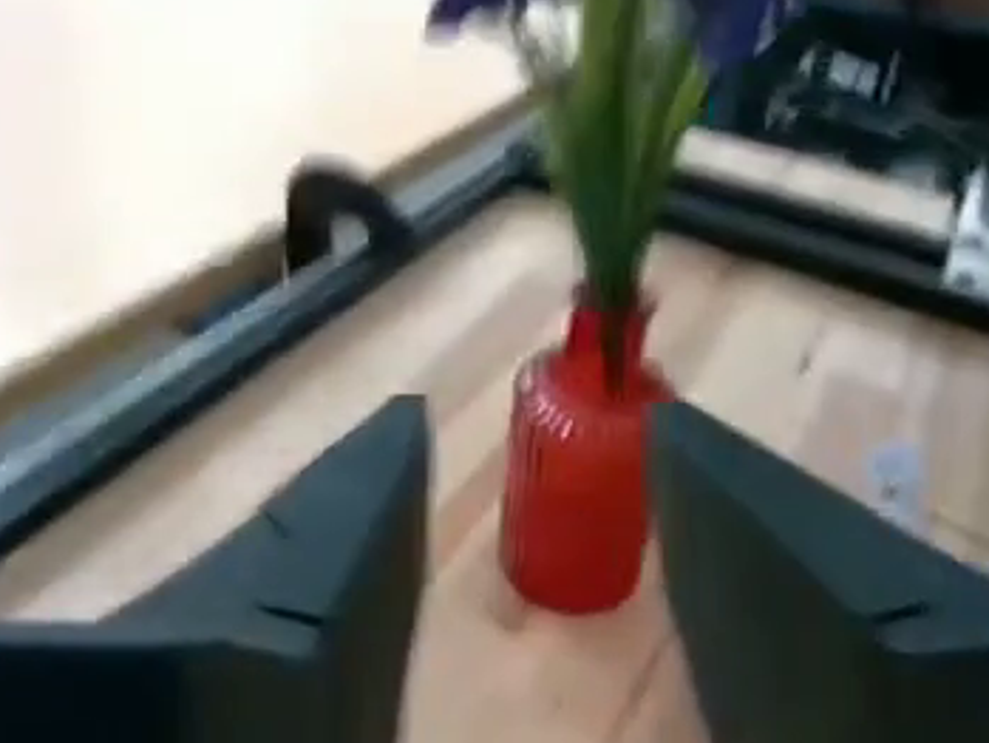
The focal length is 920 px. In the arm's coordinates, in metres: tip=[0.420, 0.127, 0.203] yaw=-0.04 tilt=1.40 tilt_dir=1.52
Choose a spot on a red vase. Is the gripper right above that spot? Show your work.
Red vase: at (576, 492)
Where the gripper would land: below the image
Gap right in the image ≈ 0.035 m
Gap up in the image ≈ 0.158 m
Image right, in the arm's axes = (cos(yaw), sin(yaw)) = (cos(-0.04), sin(-0.04)) = (0.999, -0.040)
Image up, in the arm's axes = (-sin(yaw), cos(yaw)) = (0.040, 0.999)
Move = gap right × image right + gap up × image up = 0.035 × (0.999, -0.040) + 0.158 × (0.040, 0.999) = (0.041, 0.156) m
New position = tip + move = (0.420, 0.127) + (0.041, 0.156) = (0.461, 0.283) m
Distance to move = √(0.041² + 0.156²) = 0.161 m
Lined up (within 0.02 m)? 0.161 ≥ 0.02, so no
